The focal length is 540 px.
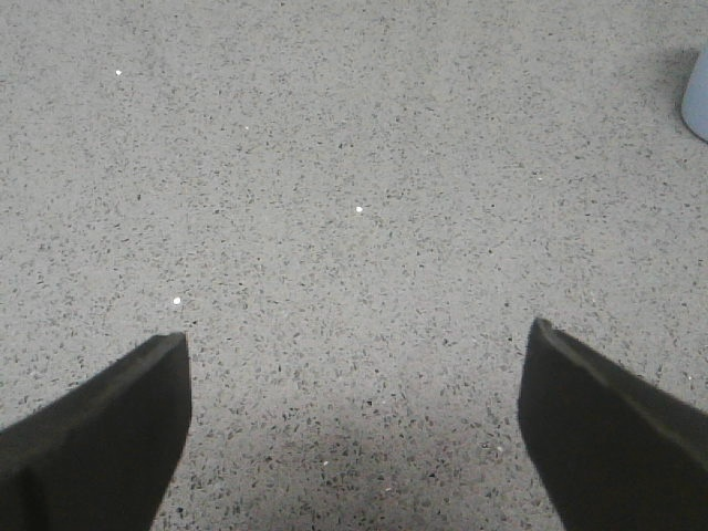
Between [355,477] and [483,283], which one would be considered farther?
[483,283]

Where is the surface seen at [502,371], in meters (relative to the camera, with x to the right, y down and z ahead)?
(0.075, 0.066, 0.275)

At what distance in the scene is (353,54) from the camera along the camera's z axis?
0.396 meters

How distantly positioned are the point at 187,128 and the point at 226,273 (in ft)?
0.373

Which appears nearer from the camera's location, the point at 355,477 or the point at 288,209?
the point at 355,477

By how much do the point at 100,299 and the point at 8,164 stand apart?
0.122m

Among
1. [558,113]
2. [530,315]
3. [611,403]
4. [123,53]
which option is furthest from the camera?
[123,53]

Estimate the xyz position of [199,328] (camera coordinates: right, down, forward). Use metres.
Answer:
(-0.082, 0.046, 0.286)

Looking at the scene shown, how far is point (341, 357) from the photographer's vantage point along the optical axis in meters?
0.278

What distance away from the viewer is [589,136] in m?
0.356

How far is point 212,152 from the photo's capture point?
34.7cm

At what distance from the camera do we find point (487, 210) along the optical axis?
0.325 metres

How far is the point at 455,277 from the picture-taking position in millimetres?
302

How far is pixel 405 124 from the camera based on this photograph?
361 mm

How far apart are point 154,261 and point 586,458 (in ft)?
0.873

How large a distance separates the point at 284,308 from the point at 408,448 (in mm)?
95

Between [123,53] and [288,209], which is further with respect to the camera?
[123,53]

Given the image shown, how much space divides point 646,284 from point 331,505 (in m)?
0.203

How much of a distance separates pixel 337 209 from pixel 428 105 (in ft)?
0.345

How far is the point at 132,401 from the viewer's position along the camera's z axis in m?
0.085

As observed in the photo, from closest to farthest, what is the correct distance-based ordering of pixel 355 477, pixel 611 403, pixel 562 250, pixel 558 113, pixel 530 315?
pixel 611 403 < pixel 355 477 < pixel 530 315 < pixel 562 250 < pixel 558 113

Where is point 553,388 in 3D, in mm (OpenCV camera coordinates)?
(35, 26, 97)

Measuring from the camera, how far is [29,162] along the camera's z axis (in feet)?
1.123
